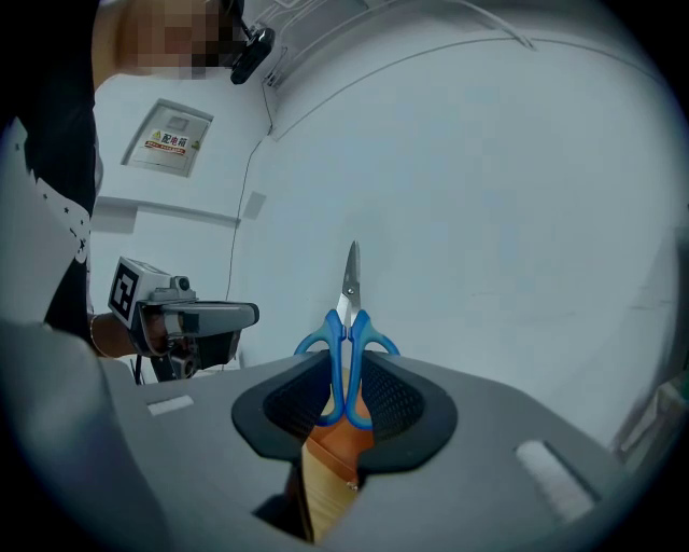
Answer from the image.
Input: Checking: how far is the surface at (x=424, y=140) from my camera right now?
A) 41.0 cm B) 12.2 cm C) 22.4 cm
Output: A) 41.0 cm
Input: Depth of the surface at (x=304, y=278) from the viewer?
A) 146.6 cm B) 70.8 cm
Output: B) 70.8 cm
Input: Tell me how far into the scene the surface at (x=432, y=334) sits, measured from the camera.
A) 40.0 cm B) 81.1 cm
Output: A) 40.0 cm
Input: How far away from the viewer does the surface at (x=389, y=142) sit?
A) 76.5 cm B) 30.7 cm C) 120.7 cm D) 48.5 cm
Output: D) 48.5 cm
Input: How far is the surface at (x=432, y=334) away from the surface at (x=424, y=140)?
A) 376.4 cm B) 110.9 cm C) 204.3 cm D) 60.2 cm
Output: D) 60.2 cm
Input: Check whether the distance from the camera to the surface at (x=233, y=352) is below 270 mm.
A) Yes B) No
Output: A) Yes
